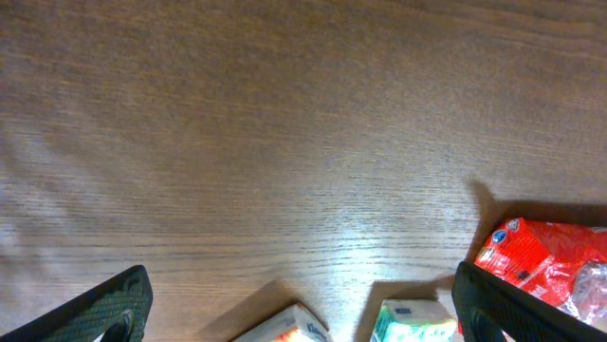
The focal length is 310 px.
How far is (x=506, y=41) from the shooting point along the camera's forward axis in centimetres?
16.7

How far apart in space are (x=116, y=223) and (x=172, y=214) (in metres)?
0.032

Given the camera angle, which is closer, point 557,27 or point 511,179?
point 557,27

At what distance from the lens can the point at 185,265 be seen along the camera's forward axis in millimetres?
197

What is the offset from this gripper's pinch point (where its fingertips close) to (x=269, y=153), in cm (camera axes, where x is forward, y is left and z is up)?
(7.8, 1.9, 4.4)

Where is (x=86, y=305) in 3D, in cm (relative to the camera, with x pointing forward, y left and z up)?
(6.8, 4.9, -3.0)

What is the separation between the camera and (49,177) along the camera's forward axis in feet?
0.524

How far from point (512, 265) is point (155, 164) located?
9.49 inches

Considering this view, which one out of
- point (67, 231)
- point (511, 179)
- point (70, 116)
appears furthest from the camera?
point (511, 179)

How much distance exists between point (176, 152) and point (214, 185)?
1.09 inches

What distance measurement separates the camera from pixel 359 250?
8.44 inches

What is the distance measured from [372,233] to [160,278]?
0.467ft

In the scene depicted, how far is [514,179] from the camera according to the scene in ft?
0.686

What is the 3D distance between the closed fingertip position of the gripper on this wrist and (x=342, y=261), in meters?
0.127

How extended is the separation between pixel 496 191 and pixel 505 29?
0.343ft

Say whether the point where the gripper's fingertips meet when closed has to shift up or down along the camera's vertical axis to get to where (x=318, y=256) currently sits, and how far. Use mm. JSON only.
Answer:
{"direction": "down", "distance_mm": 24}

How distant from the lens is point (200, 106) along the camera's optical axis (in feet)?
0.515

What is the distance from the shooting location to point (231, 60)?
0.491ft

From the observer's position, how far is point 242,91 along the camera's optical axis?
0.157 m

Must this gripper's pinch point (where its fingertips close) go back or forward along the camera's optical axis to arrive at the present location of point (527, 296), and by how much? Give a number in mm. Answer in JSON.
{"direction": "back", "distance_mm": 25}

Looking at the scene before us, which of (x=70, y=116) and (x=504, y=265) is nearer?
(x=70, y=116)

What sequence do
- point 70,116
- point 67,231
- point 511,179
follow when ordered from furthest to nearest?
point 511,179, point 67,231, point 70,116

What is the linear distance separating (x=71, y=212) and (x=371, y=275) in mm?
195

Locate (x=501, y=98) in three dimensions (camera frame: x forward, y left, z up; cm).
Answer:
(18.1, -11.7, 4.3)

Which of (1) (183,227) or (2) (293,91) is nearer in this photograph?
(2) (293,91)

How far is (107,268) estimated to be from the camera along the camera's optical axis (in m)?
0.188

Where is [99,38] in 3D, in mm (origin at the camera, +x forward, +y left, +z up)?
(137, 92, 60)
